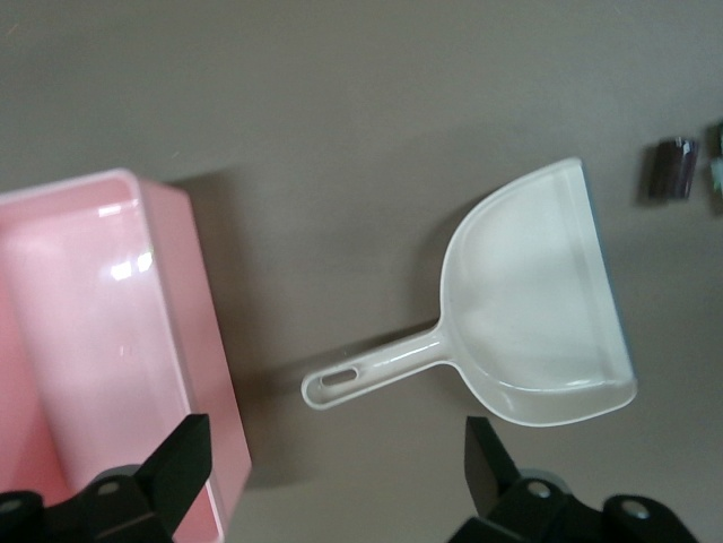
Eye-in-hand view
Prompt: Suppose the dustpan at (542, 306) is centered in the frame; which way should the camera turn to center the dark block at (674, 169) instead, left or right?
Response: right

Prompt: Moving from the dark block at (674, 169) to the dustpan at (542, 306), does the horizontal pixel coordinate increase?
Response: no

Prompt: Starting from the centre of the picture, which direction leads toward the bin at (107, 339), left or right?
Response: left

